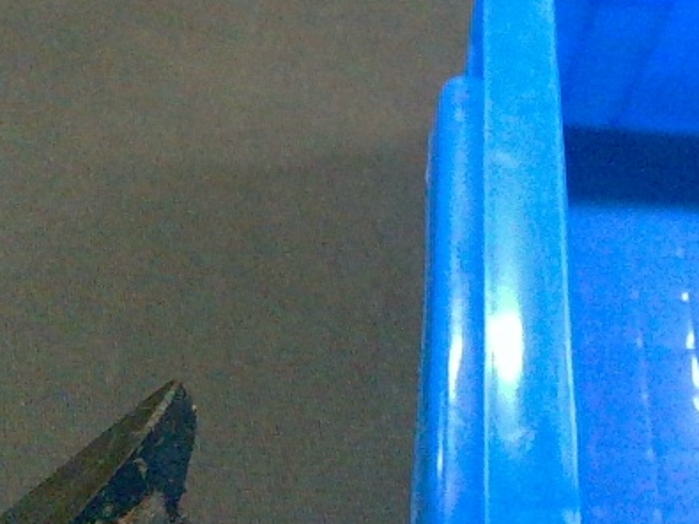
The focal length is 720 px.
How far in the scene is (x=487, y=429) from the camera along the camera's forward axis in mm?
98

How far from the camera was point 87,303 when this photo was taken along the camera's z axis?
30.5 cm

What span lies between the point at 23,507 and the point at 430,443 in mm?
51

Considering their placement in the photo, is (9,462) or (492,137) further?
(9,462)

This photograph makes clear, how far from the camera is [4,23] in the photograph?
0.386 m

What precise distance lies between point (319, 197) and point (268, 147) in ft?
0.122

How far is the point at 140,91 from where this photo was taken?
1.187 feet

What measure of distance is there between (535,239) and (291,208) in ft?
0.713

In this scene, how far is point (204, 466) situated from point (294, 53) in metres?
0.209

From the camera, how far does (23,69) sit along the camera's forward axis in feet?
1.215

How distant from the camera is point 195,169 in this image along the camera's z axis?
33.6 centimetres

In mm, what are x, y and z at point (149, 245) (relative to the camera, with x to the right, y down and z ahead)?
(-84, -7, 317)

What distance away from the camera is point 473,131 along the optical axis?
123 mm

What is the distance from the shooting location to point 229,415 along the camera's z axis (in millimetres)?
280

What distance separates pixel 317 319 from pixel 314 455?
0.055 metres

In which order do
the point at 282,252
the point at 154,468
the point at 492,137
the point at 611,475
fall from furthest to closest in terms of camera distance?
the point at 282,252 > the point at 611,475 > the point at 492,137 > the point at 154,468

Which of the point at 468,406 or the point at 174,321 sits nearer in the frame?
the point at 468,406

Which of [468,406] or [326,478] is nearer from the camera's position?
[468,406]

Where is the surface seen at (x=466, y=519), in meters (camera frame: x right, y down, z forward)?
(0.016, 0.034, 0.094)

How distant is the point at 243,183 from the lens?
331 mm

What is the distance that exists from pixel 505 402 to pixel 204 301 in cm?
21.8

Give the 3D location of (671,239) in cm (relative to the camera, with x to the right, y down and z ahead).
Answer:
(13.9, -1.0, 29.7)

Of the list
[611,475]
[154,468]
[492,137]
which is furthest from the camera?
[611,475]
